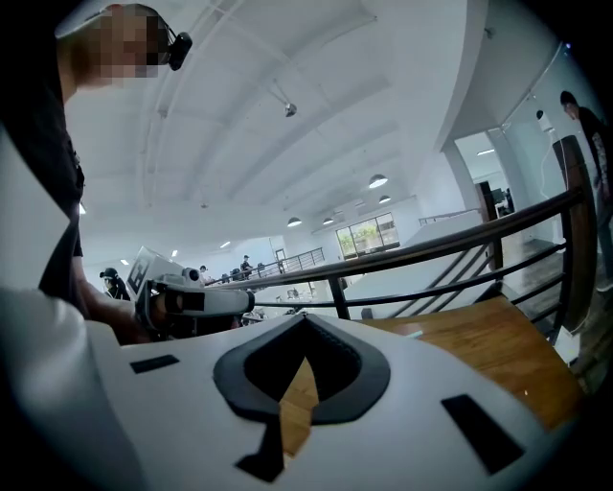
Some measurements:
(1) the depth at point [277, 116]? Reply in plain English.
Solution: That's 2.26 meters.
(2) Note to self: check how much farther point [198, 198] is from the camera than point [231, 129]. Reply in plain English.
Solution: Something like 1.78 meters.
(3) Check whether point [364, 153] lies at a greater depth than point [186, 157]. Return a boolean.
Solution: True
